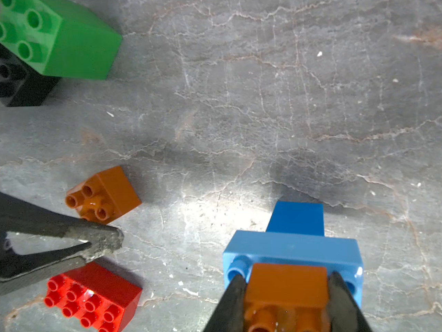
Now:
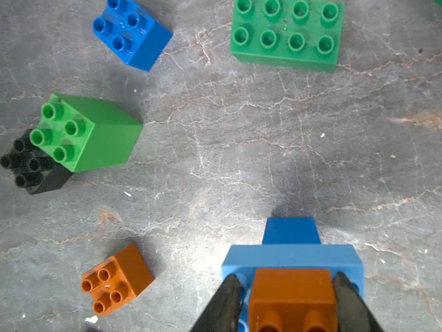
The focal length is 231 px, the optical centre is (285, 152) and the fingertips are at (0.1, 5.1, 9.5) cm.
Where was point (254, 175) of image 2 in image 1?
[243, 98]
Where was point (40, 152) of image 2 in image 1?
[7, 54]
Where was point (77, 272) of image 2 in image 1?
[64, 193]
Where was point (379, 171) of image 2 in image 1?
[379, 97]
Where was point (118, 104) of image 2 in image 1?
[94, 11]
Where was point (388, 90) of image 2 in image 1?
[397, 2]
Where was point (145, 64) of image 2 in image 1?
out of view
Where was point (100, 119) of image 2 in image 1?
[69, 15]
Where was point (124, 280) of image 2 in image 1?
[109, 198]
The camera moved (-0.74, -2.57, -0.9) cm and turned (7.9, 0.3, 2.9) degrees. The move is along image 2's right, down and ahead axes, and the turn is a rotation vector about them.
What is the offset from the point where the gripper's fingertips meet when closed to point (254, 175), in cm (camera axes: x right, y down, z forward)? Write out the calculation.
In image 1: (243, 98)
Lens distortion: small, but non-square pixels can throw off triangulation
Estimated depth ≈ 16.2 cm
Right of the camera = (x - centre x) × depth / focal length = (254 - 285) × 16.2 / 231 = -2.2 cm
Down from the camera = (y - centre y) × depth / focal length = (175 - 152) × 16.2 / 231 = 1.6 cm
Offset = (right, down, depth) - fingertips = (-2.2, 1.6, 16.2) - (0.1, 5.1, 9.5) = (-2.3, -3.5, 6.7) cm
Would closing now pinch that exact spot? no
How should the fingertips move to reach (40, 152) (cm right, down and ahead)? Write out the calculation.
In image 1: (7, 54)
Lens distortion: small, but non-square pixels can throw off triangulation
Estimated depth ≈ 16.1 cm
Right of the camera = (x - centre x) × depth / focal length = (40 - 285) × 16.1 / 231 = -17.1 cm
Down from the camera = (y - centre y) × depth / focal length = (152 - 152) × 16.1 / 231 = 0.0 cm
Offset = (right, down, depth) - fingertips = (-17.1, 0.0, 16.1) - (0.1, 5.1, 9.5) = (-17.2, -5.1, 6.6) cm
Would closing now pinch that exact spot? no
